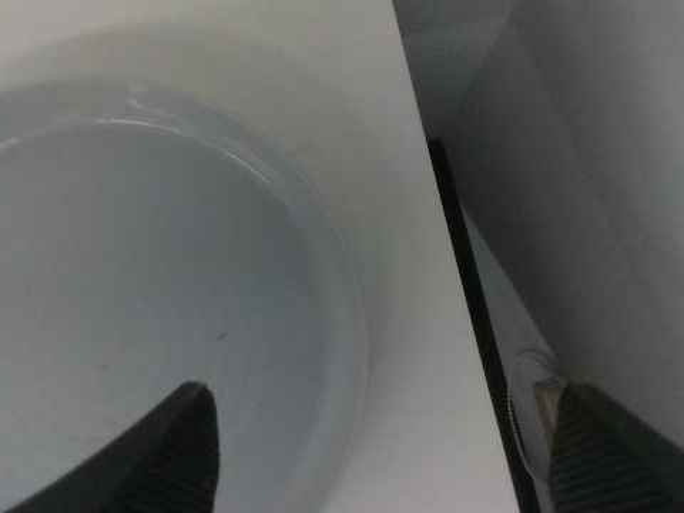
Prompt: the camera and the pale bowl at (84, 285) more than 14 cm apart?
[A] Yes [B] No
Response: A

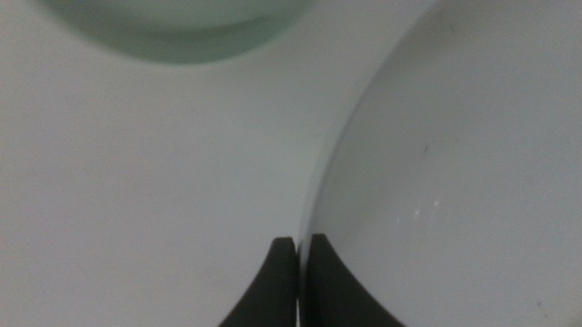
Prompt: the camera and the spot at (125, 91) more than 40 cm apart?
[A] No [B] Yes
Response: A

